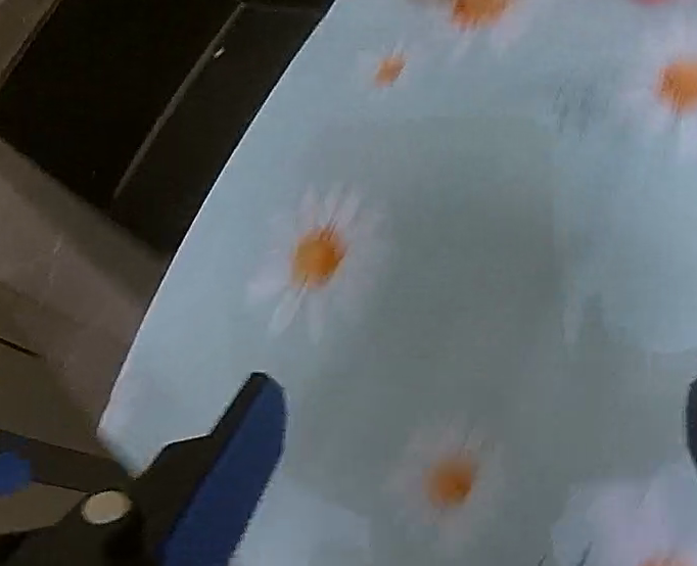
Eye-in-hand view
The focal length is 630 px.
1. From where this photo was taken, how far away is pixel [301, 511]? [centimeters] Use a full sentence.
The distance between the lens and pixel [301, 511] is 21.4 cm.
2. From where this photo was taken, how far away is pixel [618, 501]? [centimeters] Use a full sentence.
The distance between the lens and pixel [618, 501] is 16.3 cm.
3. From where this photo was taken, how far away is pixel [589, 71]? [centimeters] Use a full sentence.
The distance between the lens and pixel [589, 71] is 21.8 cm.
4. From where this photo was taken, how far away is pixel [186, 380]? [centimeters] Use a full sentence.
The distance between the lens and pixel [186, 380] is 26.1 cm.
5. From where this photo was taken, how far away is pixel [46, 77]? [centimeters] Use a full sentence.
The distance between the lens and pixel [46, 77] is 56.5 cm.
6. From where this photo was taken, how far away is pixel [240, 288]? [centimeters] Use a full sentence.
The distance between the lens and pixel [240, 288] is 26.4 cm.
